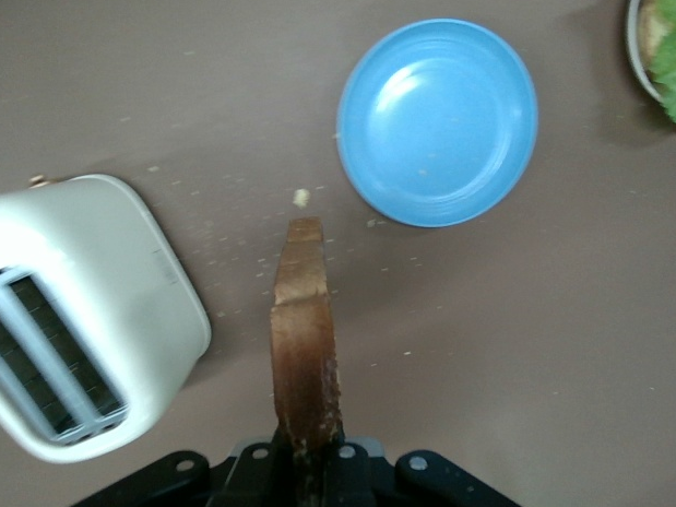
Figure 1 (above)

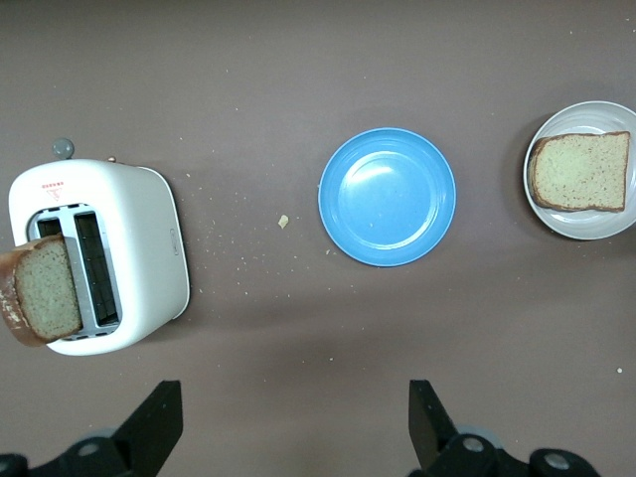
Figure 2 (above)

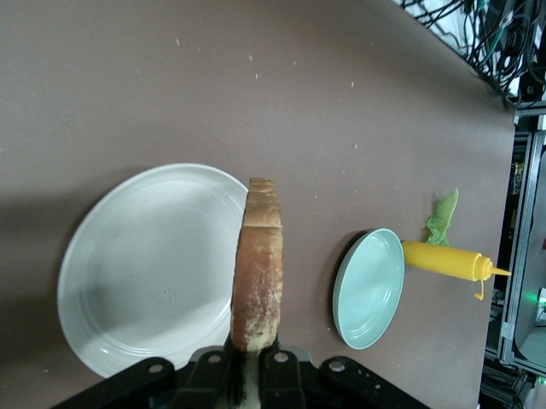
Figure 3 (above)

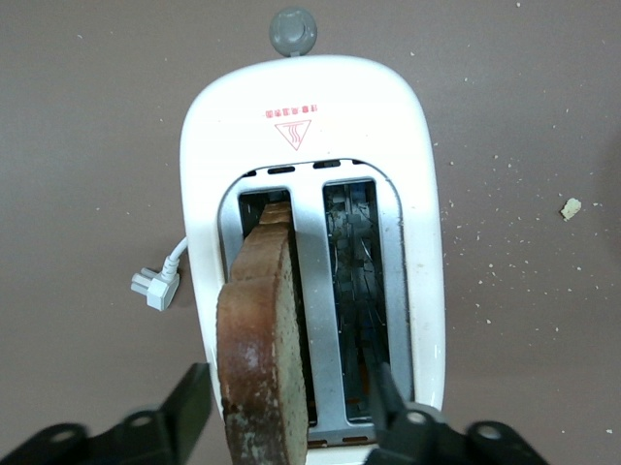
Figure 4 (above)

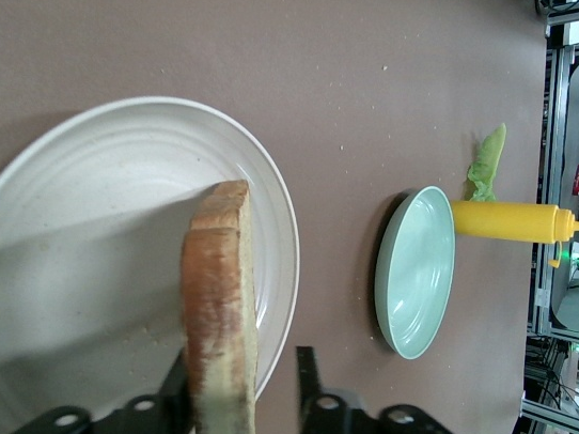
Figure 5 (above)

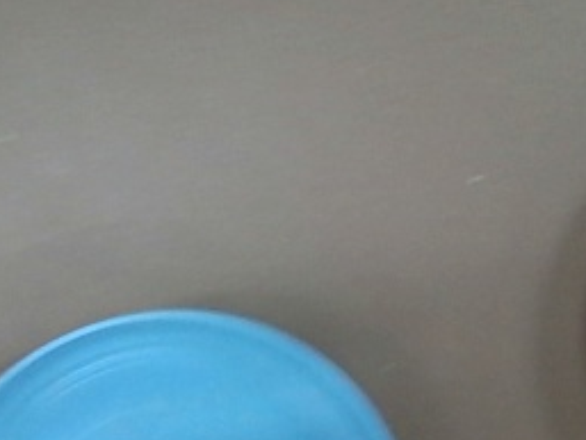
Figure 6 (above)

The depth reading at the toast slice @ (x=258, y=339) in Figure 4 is 4.8 inches.
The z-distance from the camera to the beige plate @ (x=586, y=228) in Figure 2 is 22.5 inches.
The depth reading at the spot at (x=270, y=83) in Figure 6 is 15.0 inches.
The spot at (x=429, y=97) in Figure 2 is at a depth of 22.3 inches.
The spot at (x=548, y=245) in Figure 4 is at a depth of 13.4 inches.
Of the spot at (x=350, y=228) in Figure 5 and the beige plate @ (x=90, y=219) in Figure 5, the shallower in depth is the beige plate @ (x=90, y=219) in Figure 5.
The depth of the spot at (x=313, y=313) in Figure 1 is 5.1 inches.
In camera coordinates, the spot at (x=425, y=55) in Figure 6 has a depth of 15.6 inches.
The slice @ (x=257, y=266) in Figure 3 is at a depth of 4.5 inches.
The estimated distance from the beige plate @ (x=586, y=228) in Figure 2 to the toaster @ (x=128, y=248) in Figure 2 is 24.8 inches.
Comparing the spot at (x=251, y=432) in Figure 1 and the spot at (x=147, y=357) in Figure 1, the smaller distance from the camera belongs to the spot at (x=147, y=357) in Figure 1.
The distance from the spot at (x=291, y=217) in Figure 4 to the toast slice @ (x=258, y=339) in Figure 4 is 3.4 inches.
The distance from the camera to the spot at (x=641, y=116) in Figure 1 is 17.8 inches.
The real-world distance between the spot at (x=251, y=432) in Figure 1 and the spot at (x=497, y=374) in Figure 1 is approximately 12.6 inches.
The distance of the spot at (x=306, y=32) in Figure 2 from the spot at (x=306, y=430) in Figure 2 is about 24.0 inches.
